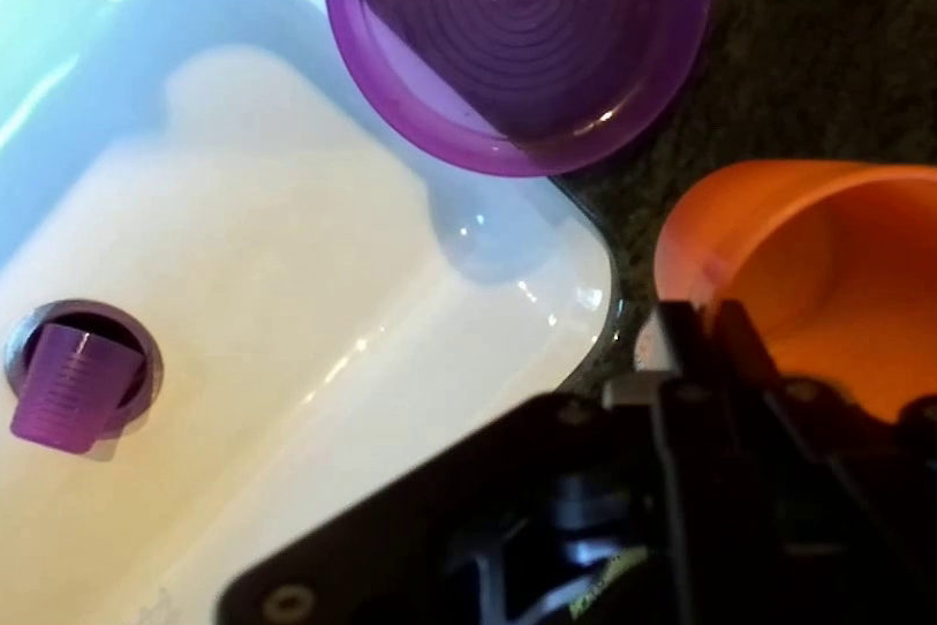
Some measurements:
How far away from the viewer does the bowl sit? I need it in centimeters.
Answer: The depth is 42.4 centimeters.
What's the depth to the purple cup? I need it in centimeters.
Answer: The purple cup sits about 65.2 centimeters away.
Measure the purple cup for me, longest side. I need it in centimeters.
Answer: 9.9 centimeters.
